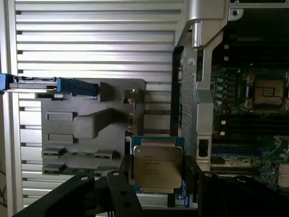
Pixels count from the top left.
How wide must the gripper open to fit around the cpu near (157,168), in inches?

It's about 1.5 inches across.

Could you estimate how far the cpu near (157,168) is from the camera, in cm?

Close to 13.6 centimeters.

